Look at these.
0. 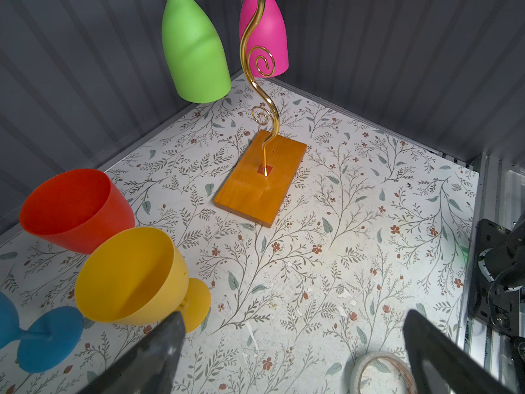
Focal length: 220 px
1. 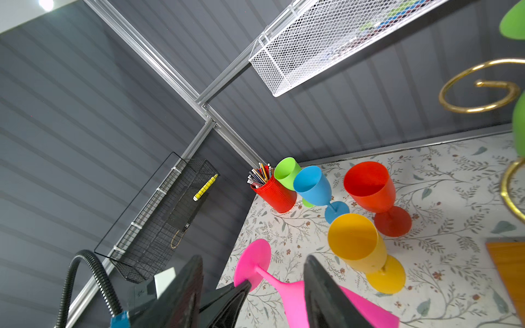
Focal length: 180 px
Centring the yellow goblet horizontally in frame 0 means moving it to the right.
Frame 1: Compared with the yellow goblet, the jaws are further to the left in the image.
